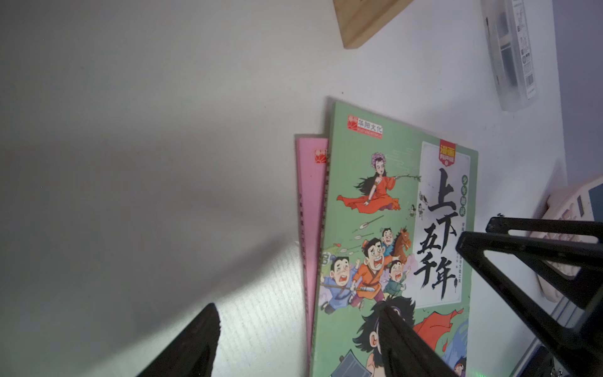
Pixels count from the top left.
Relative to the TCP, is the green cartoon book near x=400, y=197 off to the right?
Yes.
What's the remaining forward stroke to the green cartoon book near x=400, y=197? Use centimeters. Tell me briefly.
Still 8.8 centimeters.
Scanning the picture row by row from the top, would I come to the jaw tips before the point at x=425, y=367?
Yes.
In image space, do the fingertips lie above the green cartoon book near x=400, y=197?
No.
